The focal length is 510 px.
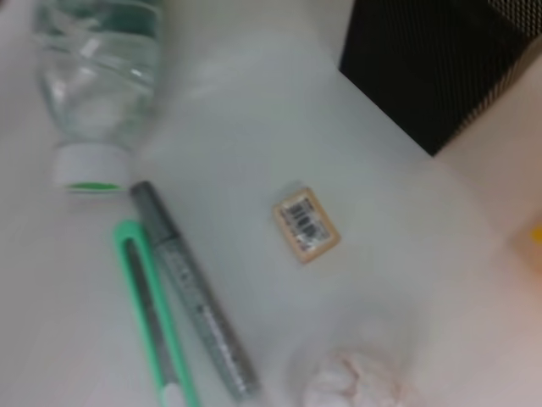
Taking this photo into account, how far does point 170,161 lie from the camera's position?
0.27 metres

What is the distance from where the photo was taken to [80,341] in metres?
0.24

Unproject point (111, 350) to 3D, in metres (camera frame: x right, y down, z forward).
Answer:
(-0.078, 0.068, 0.243)

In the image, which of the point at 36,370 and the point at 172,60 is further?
the point at 172,60

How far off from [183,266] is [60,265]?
0.06m

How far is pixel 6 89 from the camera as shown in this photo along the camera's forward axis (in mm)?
280

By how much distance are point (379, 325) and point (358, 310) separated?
12mm

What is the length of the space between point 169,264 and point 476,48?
6.24 inches

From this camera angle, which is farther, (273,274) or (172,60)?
(172,60)

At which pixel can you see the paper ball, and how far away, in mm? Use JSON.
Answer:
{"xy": [351, 382], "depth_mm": 236}

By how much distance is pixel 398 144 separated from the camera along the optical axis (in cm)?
26.6

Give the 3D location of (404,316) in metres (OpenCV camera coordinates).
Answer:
(0.060, 0.053, 0.244)

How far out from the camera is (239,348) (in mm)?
236

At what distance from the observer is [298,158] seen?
266 millimetres

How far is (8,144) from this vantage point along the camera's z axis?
27.2 centimetres

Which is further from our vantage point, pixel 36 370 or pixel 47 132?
pixel 47 132

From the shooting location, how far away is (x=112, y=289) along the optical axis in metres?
0.25

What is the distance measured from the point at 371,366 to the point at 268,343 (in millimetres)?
48
